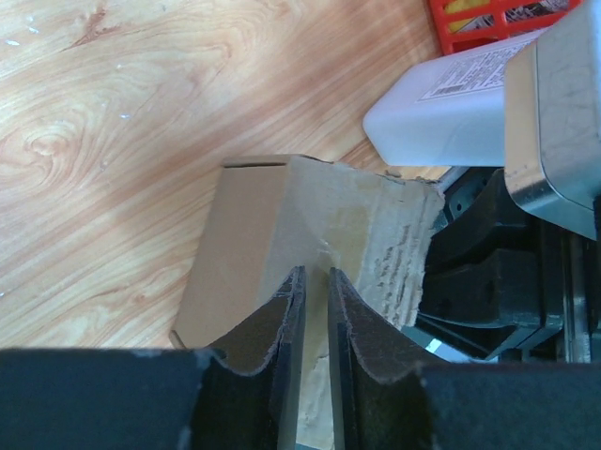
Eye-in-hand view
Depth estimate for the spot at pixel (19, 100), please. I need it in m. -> 0.196
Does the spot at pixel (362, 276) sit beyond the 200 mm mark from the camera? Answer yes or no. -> No.
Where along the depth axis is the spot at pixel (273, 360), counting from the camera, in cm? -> 7.1
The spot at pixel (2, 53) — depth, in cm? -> 19.1
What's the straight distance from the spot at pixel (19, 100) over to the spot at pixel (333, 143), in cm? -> 18.0
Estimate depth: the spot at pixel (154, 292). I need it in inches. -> 9.3
